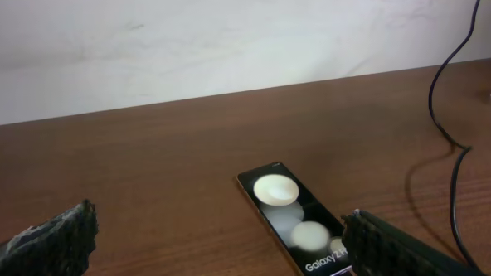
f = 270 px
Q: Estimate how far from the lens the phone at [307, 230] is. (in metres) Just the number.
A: 0.285
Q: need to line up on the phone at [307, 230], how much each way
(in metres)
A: right 0.087 / down 0.151
